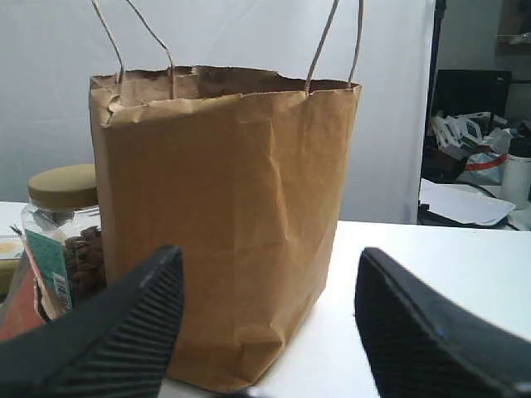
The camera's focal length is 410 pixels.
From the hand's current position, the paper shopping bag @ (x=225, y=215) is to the left.
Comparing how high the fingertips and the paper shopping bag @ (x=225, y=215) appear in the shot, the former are lower.
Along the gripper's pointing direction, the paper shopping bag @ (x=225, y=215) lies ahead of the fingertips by 6.7 inches.
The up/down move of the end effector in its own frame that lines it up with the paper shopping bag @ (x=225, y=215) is 2.1 inches down.
